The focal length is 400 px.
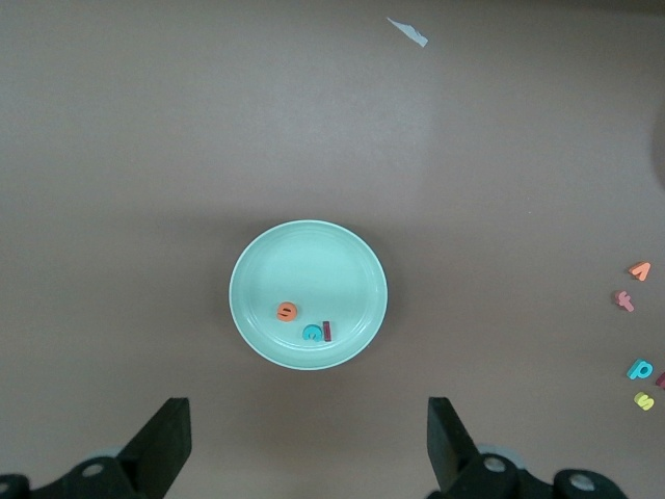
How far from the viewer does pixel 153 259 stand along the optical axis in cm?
51.3

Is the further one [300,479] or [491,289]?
[300,479]

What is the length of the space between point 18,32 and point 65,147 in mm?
128

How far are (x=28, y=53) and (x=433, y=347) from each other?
0.611 meters

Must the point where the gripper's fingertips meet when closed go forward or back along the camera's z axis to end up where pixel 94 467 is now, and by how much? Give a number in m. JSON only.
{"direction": "back", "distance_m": 0.062}

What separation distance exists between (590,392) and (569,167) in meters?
0.327

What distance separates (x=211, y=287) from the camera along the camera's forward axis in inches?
20.62

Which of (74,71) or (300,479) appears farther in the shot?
(300,479)

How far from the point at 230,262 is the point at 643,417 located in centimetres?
64.0

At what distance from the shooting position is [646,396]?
58.2cm

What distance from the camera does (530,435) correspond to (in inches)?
23.27

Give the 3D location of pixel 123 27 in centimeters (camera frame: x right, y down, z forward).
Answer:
(-24.2, -25.8, 45.5)

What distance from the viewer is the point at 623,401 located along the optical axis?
1.920 feet

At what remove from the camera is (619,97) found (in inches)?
19.45

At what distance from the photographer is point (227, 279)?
52.3 centimetres

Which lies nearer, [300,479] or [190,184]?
[190,184]

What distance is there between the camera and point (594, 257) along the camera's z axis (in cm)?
53.6

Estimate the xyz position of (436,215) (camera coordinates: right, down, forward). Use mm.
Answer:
(130, -49, 516)

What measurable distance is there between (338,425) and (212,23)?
1.780ft

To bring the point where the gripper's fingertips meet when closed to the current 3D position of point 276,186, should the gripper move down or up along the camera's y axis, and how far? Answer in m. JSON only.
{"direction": "up", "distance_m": 0.146}

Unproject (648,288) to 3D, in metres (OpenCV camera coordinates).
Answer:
(0.431, 0.047, 0.549)

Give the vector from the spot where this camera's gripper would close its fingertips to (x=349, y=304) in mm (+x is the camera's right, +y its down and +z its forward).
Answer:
(29, 3, 366)

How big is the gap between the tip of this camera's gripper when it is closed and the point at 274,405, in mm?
433

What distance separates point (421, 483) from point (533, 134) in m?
0.519

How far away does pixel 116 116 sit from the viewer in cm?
47.5
